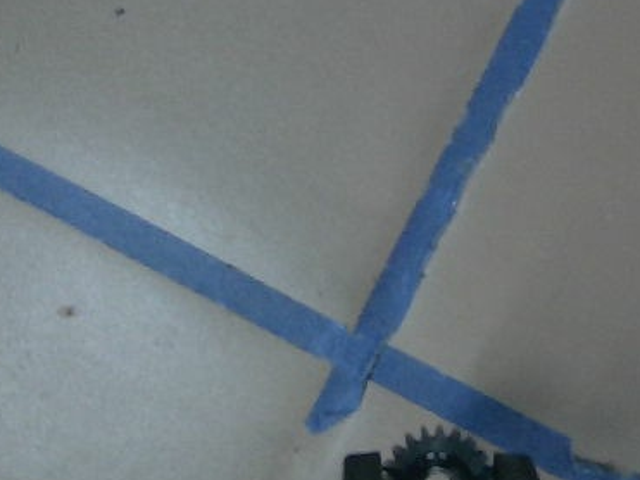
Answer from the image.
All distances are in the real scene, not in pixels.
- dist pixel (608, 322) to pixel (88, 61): 14.4 centimeters
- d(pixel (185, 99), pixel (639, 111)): 11.1 centimeters
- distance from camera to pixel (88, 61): 20.6 centimeters
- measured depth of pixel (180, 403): 20.6 centimeters
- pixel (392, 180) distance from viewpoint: 19.6 centimeters
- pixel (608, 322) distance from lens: 19.0 centimeters
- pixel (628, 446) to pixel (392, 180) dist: 8.6 centimeters
